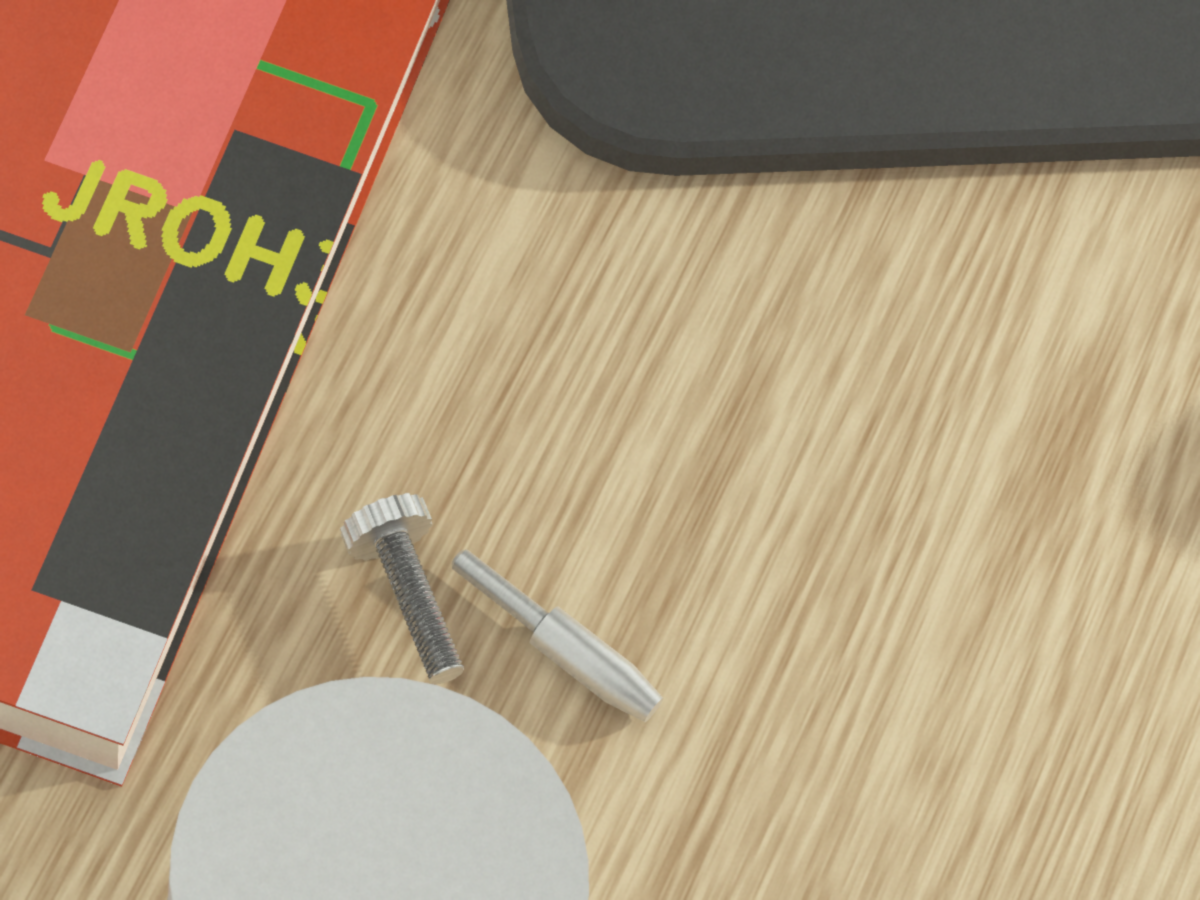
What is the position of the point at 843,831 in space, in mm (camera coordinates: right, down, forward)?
(39, 60, 601)

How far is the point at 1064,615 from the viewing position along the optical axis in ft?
2.044

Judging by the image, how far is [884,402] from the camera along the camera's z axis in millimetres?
636

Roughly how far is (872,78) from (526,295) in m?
0.072

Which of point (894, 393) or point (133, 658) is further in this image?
point (894, 393)

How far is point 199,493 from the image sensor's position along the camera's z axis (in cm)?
59.3

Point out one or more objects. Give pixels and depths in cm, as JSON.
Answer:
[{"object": "bolt", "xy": [402, 566], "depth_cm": 60.2}]

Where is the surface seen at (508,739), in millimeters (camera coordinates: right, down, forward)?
(-7, 21, 276)

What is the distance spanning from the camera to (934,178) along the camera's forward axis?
0.657m

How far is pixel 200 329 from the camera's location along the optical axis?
606 millimetres

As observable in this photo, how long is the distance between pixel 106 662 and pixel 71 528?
0.023 meters

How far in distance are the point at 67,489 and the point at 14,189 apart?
54 mm

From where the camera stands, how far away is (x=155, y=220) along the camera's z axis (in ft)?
2.012

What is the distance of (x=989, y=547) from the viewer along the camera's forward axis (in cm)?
62.7

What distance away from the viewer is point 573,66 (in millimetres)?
646

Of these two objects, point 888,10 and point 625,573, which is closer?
point 625,573

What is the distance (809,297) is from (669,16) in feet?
0.180
